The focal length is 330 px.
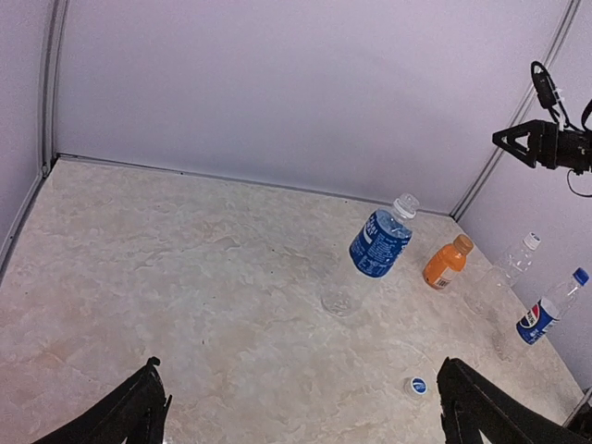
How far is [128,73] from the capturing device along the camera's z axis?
49.2 centimetres

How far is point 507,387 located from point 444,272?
26.7cm

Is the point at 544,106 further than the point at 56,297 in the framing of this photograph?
Yes

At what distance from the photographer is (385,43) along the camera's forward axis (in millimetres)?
602

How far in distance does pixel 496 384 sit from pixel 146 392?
2.008ft

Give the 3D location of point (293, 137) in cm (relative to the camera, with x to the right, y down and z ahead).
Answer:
(-0.7, -18.4, 69.2)

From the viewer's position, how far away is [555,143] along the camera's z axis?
34.5 centimetres

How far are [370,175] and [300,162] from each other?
203 mm

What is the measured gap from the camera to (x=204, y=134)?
2.054 ft

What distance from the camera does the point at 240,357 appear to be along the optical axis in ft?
1.200

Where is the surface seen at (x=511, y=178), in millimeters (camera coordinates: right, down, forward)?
(688, -143, 886)

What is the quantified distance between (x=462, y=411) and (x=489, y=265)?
0.924 m

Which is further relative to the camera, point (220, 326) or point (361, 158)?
point (361, 158)

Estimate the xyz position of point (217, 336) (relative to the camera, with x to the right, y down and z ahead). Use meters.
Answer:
(-0.097, 0.139, 0.378)

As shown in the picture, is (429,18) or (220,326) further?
(429,18)

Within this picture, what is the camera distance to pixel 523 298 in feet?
2.593

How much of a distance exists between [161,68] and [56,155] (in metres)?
0.286

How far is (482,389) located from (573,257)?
936mm

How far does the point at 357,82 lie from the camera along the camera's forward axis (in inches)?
25.42

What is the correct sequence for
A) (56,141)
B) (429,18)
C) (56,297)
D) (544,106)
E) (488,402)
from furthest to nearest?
(429,18)
(56,141)
(544,106)
(56,297)
(488,402)

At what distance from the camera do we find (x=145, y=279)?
39.9 centimetres

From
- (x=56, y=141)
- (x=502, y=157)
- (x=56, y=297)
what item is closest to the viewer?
(x=56, y=297)

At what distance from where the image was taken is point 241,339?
15.24 inches
